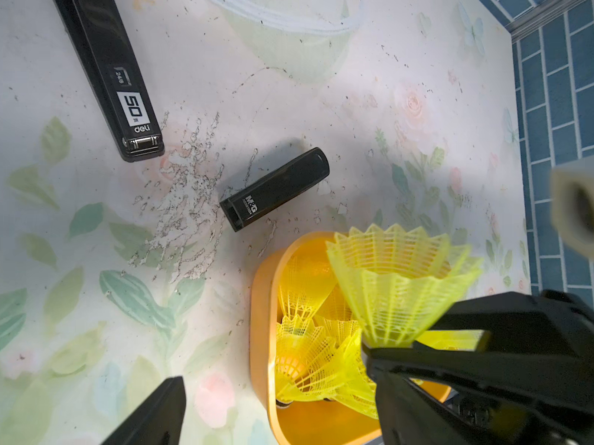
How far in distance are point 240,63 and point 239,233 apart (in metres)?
0.159

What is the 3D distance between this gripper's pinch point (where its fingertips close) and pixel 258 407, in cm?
17.2

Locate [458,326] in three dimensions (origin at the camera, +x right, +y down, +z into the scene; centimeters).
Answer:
(9.1, 5.6, 14.6)

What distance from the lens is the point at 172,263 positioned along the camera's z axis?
7.80 inches

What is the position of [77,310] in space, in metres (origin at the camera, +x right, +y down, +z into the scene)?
(-0.155, 0.057, 0.161)

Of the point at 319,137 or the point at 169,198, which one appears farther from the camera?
the point at 319,137

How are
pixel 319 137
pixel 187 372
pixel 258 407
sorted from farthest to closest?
pixel 319 137, pixel 258 407, pixel 187 372

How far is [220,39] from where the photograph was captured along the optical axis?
0.805ft

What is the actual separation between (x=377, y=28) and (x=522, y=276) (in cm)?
58.8

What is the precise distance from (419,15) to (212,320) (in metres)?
0.556

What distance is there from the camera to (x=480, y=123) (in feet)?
1.799

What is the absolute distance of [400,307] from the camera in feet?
0.423

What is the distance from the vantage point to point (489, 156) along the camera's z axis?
55.6cm

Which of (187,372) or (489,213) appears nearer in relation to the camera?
(187,372)

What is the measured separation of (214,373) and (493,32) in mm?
853

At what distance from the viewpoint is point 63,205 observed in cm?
16.4

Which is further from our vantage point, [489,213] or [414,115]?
[489,213]

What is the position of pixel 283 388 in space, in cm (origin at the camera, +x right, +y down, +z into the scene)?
(-1.2, 13.4, 20.8)

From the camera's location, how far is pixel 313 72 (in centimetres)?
30.8

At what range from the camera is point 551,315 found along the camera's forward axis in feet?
0.426

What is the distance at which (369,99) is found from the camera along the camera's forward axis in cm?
36.0

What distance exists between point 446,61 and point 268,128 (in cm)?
42.4

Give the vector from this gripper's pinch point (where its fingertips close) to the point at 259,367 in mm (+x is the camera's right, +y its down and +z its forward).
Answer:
(-23, 50, 96)

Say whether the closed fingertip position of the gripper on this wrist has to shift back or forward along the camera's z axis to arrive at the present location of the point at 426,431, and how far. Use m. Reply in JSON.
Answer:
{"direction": "back", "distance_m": 0.029}

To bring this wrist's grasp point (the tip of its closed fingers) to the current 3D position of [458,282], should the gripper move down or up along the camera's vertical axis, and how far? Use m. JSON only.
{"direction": "up", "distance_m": 0.027}

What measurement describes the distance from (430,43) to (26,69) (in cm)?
55.1

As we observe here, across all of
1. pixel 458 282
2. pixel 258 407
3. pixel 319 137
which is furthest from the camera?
pixel 319 137
